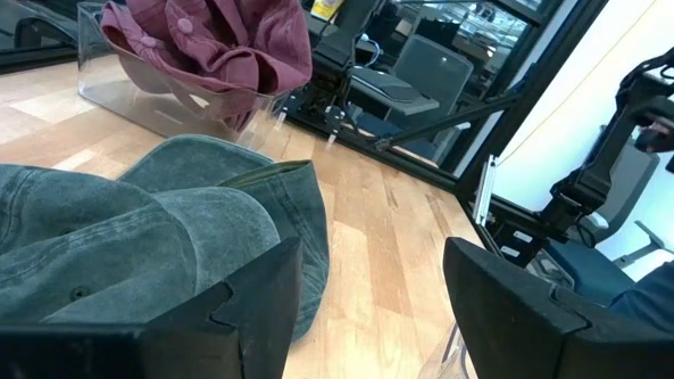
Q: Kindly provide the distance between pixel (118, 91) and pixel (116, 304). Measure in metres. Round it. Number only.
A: 0.35
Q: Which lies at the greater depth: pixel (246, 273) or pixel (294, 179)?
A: pixel (294, 179)
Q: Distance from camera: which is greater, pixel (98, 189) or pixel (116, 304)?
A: pixel (98, 189)
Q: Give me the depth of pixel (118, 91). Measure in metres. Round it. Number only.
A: 0.47
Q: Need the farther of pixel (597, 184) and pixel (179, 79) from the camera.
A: pixel (597, 184)
